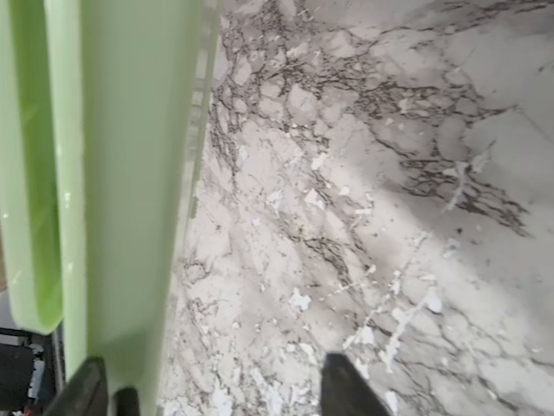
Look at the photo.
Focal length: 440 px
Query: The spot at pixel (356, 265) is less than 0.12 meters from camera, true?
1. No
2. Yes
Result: 1
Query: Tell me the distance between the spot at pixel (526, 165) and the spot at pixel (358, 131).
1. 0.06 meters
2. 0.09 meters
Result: 2
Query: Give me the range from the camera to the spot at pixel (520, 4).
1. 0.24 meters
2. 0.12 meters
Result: 1
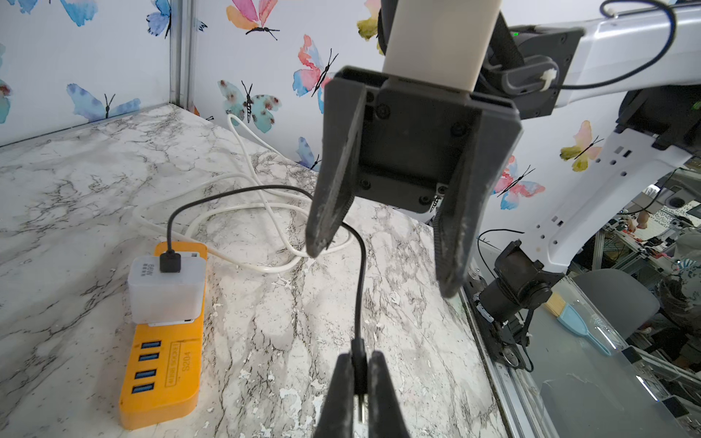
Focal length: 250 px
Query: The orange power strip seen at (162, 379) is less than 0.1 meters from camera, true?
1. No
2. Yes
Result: 1
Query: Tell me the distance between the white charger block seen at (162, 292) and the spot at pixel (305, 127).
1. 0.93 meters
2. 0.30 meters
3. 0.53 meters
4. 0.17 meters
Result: 3
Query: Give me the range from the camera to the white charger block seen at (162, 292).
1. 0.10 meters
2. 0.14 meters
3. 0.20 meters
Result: 3
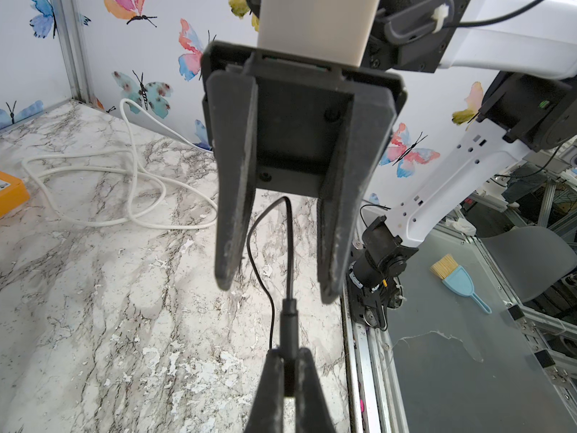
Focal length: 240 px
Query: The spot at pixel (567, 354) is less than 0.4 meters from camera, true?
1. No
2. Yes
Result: 1
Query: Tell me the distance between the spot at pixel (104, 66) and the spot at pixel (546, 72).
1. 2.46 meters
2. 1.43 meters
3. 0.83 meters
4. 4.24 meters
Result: 3
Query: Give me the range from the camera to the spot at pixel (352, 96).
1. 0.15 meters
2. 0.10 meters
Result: 2
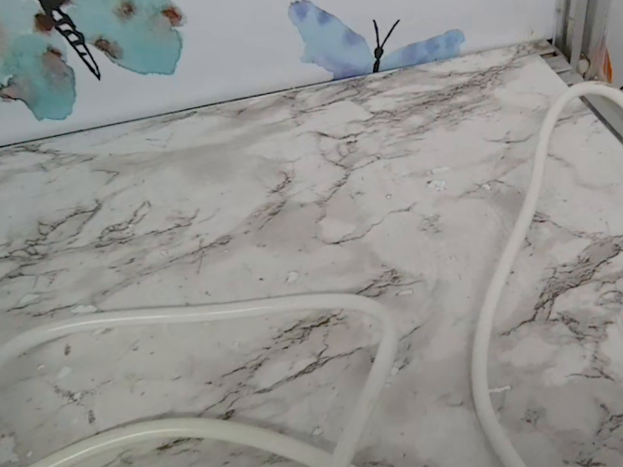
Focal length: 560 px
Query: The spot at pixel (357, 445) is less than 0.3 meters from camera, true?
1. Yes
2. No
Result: 1
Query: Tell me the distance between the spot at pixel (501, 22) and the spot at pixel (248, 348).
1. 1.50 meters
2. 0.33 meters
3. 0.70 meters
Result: 2
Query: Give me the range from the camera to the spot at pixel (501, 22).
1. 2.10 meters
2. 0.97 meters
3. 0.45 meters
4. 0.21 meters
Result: 3
